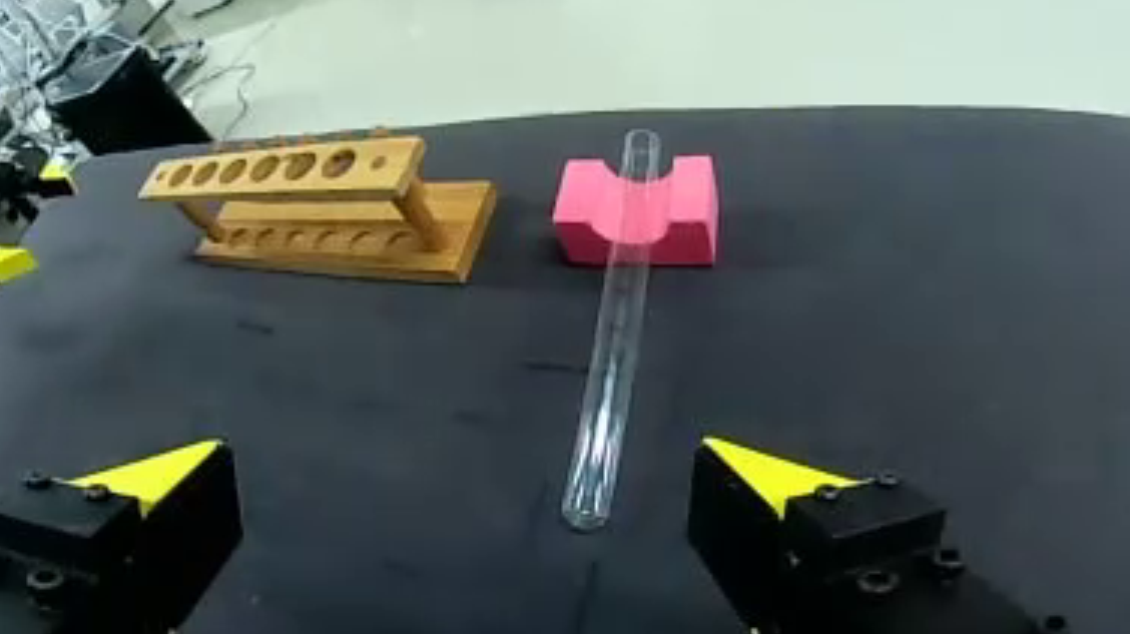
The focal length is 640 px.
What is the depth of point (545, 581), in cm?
24.0
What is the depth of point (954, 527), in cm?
18.2
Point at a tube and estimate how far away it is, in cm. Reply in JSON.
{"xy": [623, 292], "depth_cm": 31.2}
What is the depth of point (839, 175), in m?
0.309
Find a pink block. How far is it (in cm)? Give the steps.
Position in the image: (683, 202)
Edge pixels: (554, 210), (716, 210)
Size in pixels = 716 - 554 = 162 px
True size ≈ 8.0 cm
Distance = focal length * true size / size in pixels = 640 * 8.0 / 162 = 31.6 cm
